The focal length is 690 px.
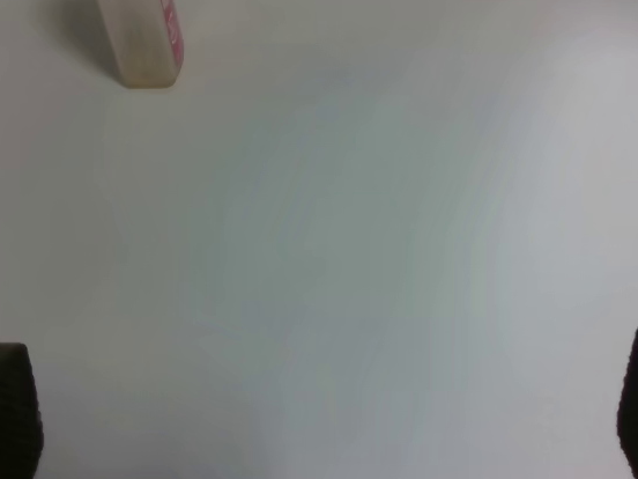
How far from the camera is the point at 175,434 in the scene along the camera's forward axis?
33.9 centimetres

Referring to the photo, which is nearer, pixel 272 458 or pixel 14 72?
pixel 272 458

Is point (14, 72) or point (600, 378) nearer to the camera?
point (600, 378)

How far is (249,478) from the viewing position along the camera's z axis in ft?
1.071

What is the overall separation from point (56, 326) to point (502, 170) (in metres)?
0.282

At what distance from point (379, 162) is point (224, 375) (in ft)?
0.573

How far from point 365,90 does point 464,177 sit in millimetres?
102

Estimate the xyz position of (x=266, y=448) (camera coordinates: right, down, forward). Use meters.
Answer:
(-0.025, 0.100, 0.335)

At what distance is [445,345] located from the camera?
14.53 inches

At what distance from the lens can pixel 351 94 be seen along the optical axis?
1.611 ft

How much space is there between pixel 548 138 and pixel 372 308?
180 millimetres

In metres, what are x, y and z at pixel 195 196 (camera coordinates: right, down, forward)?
(-0.077, -0.027, 0.433)

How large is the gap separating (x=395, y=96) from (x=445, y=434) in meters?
0.245

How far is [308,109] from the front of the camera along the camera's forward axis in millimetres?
482

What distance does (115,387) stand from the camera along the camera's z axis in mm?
355

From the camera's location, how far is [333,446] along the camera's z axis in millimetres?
336

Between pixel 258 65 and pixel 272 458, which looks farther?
pixel 258 65

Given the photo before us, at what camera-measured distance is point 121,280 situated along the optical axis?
0.394 meters

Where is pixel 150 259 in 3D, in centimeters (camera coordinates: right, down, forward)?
(-9.7, 1.2, 40.3)

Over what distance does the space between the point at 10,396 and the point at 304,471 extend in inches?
9.39

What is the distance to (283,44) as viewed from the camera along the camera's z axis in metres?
0.524
